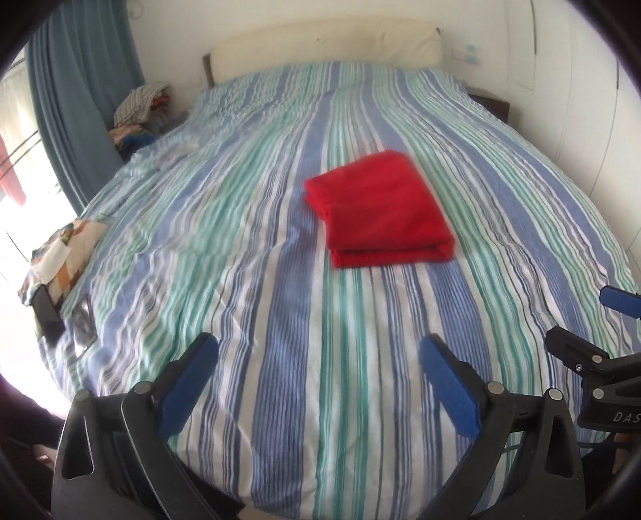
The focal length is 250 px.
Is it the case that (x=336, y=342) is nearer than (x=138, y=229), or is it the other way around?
(x=336, y=342)

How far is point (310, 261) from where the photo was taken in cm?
33.0

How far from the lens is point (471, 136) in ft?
1.78

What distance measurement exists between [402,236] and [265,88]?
1412mm

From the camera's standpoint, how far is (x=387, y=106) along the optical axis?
32.42 inches

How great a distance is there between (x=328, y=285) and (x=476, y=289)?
18.8 cm

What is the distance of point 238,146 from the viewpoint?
686mm

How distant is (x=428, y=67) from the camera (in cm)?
109.0

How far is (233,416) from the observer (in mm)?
206

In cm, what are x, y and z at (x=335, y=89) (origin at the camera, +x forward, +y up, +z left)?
(107.7, 94.4, -9.3)

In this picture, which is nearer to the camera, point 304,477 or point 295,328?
point 304,477

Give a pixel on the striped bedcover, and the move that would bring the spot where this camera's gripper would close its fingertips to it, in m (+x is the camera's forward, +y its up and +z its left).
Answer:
(280, 360), offset (0.116, -0.065, 0.039)

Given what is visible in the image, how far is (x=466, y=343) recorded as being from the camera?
0.22 m

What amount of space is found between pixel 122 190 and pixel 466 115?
134.9 centimetres

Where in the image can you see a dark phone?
[48, 312]

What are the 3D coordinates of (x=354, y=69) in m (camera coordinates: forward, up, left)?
(1.116, 1.163, -0.220)

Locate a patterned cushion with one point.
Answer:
[64, 256]

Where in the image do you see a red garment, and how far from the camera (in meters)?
(381, 211), 0.326 meters

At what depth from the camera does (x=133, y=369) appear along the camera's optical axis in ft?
0.79

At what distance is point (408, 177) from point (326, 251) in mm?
191

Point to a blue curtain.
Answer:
(80,100)

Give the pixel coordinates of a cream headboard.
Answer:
(320,43)

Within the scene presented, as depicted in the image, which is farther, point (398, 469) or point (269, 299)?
point (269, 299)
